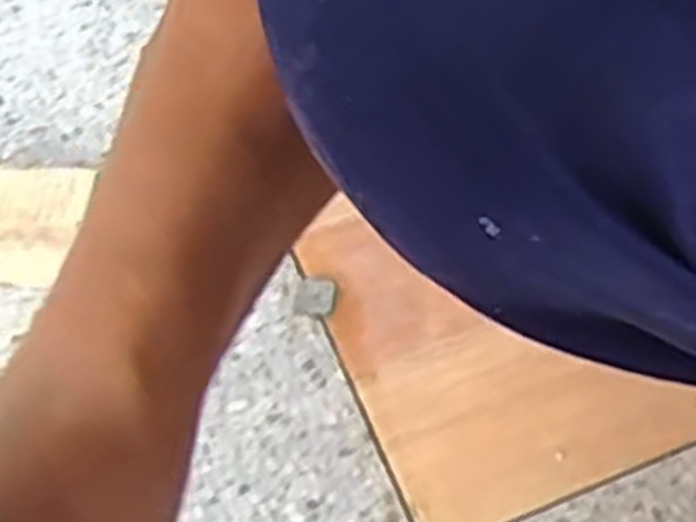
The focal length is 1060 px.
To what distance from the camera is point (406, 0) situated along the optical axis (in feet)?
0.59

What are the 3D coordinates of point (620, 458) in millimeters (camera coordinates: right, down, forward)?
(133, 96, 512)

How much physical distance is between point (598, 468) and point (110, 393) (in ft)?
1.12

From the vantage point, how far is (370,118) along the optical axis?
20.0 cm

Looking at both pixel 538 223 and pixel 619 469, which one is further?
pixel 619 469

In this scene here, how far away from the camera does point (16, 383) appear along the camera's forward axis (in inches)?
9.33

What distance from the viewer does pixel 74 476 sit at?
0.687 ft

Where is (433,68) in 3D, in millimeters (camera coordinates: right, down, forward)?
(15, -34, 186)

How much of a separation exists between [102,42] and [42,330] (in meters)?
0.49

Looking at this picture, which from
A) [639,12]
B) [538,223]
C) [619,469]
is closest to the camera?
[639,12]

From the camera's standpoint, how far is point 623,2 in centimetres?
17.1

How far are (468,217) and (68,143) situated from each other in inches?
19.33

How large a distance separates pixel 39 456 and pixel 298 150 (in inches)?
4.53

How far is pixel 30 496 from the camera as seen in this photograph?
203 millimetres

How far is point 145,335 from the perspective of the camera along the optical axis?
232mm

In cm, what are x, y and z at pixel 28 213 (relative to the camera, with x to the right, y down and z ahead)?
(-16.0, -2.4, 54.6)

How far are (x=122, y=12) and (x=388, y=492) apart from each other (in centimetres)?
39.0

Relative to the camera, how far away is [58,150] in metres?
0.66

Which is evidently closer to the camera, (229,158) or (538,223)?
(538,223)

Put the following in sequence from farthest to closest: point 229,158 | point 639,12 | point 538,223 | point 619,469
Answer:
point 619,469
point 229,158
point 538,223
point 639,12

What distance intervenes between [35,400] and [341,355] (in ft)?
1.10

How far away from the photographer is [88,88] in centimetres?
68.4
